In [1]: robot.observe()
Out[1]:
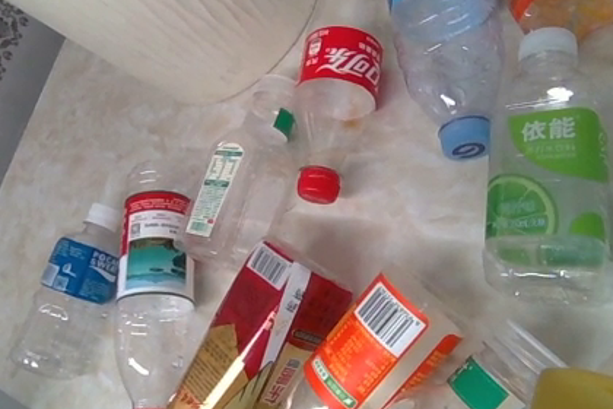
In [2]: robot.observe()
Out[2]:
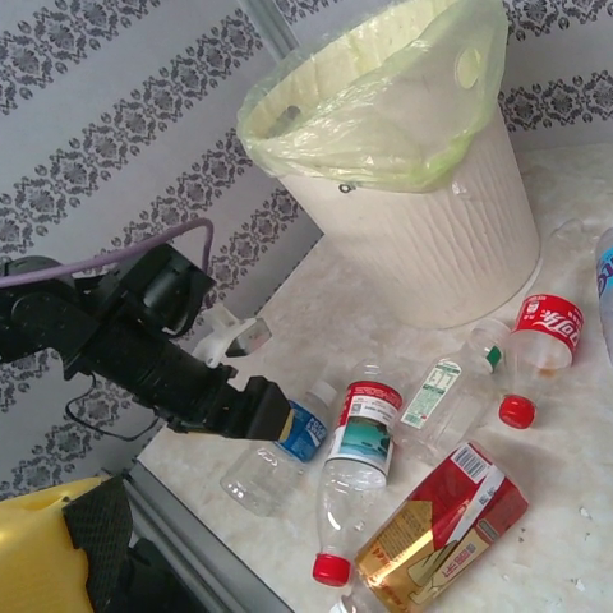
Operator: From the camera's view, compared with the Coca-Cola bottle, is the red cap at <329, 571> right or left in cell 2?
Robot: Left
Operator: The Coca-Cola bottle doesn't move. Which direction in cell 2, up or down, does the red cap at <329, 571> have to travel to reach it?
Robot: Up
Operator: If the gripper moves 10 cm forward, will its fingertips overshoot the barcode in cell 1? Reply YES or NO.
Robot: NO
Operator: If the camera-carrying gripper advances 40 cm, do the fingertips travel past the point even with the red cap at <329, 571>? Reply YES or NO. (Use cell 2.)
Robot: YES
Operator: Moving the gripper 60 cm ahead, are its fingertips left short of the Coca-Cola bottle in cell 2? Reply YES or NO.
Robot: NO
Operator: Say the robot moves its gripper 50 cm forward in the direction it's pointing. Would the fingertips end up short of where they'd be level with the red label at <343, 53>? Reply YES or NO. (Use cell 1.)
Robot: NO
